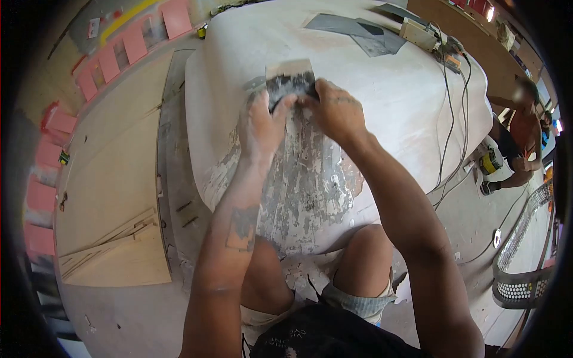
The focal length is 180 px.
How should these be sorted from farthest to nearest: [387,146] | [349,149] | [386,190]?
[387,146] > [349,149] > [386,190]

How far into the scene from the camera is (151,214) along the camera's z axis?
0.749 meters

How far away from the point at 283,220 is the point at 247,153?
0.207m

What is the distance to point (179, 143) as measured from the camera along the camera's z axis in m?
1.041

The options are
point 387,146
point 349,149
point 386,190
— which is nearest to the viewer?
point 386,190

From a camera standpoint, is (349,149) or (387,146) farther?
(387,146)

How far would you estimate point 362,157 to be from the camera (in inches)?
10.20

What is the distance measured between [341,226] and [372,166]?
22.6 centimetres

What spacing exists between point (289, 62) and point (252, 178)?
20.2 cm

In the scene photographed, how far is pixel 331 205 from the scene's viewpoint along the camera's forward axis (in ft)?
1.402

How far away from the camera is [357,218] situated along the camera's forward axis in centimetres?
43.2

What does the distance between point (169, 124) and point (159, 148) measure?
205mm

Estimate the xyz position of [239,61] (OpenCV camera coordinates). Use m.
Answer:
(-0.132, -0.317, 0.419)

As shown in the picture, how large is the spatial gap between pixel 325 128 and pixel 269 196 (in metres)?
0.220

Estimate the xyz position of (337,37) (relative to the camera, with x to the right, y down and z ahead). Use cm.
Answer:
(15.2, -42.4, 42.4)

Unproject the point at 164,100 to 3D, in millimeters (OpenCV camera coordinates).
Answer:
(-1080, -666, 1245)

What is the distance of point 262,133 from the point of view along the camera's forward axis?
0.284m

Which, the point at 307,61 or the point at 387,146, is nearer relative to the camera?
the point at 307,61

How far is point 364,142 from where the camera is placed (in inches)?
10.18

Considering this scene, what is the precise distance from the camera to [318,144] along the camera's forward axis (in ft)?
1.208

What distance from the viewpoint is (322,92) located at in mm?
277

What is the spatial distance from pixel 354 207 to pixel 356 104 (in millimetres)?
255
